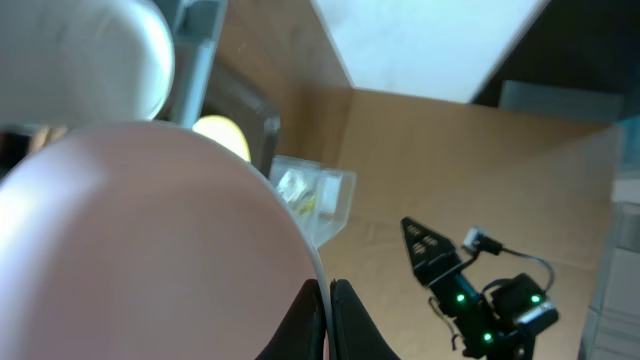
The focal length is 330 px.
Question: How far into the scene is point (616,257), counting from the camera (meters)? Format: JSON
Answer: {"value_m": 2.639}

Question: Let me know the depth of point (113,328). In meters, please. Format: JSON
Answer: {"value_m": 0.125}

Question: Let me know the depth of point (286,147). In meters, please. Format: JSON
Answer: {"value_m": 0.598}

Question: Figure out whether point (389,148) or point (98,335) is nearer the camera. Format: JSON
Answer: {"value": "point (98,335)"}

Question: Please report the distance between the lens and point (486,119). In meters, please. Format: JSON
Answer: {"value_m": 0.941}

